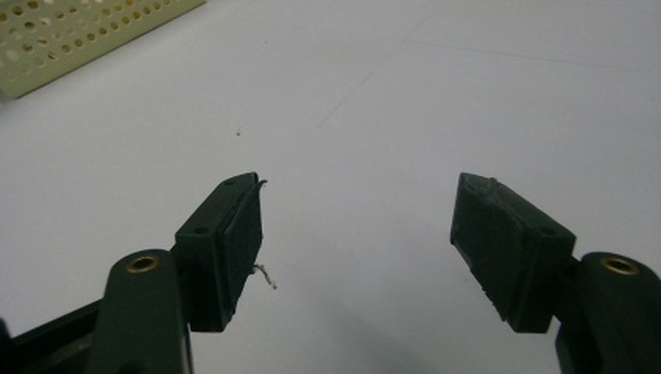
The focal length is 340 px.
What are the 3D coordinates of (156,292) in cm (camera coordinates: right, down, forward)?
(-3.1, 1.9, 6.0)

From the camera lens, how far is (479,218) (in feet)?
0.289

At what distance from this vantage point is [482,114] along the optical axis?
0.747 feet

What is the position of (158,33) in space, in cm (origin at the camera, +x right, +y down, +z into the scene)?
(-21.1, -18.9, 41.4)

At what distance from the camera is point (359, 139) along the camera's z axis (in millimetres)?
229

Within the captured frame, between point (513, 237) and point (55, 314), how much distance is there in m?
0.218

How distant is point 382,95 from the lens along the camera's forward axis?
10.15 inches

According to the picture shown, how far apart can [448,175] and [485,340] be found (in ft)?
0.301

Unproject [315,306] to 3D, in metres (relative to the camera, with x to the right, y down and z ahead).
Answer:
(-0.007, 0.056, 0.158)

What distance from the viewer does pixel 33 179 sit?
0.841 ft

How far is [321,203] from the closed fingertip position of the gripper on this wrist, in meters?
0.086

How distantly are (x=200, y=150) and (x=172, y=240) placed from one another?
0.255 feet

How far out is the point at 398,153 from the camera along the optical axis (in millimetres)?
215

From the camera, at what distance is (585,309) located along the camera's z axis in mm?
60

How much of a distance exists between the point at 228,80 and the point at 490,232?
284mm

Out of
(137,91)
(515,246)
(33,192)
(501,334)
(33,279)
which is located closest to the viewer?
(515,246)

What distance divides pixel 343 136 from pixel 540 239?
175 mm

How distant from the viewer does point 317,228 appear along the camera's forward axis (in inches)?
7.35

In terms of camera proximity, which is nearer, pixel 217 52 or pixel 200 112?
pixel 200 112

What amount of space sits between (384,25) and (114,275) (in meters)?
0.337

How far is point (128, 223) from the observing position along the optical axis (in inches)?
8.30

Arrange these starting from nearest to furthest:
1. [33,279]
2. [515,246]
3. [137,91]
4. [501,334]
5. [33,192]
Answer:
[515,246], [501,334], [33,279], [33,192], [137,91]

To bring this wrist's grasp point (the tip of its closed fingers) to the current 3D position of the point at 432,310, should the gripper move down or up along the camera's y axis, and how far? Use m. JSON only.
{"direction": "down", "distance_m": 0.048}

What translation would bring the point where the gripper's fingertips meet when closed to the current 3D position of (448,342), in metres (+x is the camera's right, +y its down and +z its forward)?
(0.040, 0.058, 0.027)

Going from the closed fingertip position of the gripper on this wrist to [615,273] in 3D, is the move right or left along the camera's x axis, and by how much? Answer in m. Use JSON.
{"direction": "right", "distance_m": 0.045}

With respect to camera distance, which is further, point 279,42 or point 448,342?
point 279,42

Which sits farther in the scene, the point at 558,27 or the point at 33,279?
the point at 558,27
